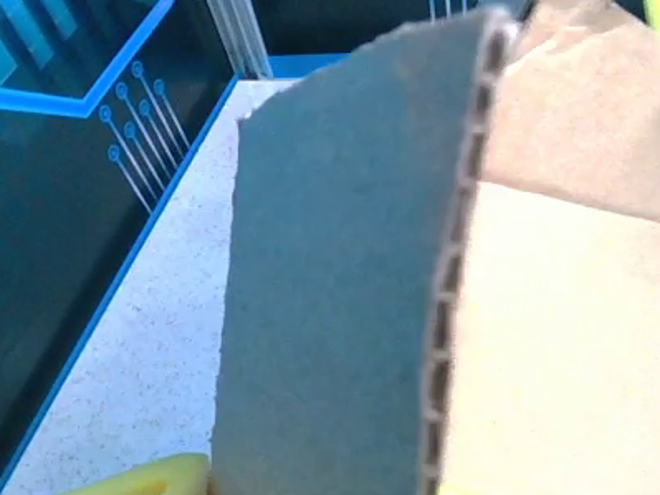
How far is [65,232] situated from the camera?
60.8cm

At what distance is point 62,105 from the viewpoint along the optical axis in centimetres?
58.8

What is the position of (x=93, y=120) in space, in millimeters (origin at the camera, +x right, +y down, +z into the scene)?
(-239, -129, 629)

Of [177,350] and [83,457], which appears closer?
[83,457]

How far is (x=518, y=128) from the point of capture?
0.159 metres

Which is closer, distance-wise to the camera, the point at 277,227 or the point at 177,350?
the point at 277,227

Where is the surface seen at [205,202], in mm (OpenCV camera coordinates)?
(-140, -50, 715)

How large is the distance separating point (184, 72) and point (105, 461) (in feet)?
1.521

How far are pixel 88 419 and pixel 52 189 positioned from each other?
21.7cm

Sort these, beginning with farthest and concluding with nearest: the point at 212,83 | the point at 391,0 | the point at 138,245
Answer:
the point at 212,83
the point at 391,0
the point at 138,245

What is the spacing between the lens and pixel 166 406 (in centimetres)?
55.5

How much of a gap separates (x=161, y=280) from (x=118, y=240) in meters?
0.078

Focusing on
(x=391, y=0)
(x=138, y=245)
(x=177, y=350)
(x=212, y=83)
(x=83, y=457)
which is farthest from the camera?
(x=212, y=83)

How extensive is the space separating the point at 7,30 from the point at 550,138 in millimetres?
508

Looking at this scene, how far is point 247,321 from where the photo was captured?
0.072m

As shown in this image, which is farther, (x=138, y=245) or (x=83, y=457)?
(x=138, y=245)

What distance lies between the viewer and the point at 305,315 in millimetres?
63

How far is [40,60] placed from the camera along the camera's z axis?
1.828 ft

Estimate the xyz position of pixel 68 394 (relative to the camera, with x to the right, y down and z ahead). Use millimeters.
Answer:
(-246, 139, 583)

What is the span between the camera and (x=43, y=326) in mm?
590

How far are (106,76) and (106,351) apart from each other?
0.917ft

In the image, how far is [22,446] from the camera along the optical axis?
0.563 meters

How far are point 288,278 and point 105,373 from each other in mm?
577
